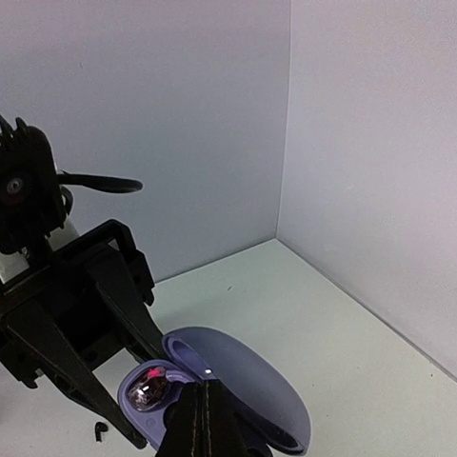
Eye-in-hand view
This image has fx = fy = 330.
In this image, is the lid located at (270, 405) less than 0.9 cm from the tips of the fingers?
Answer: Nope
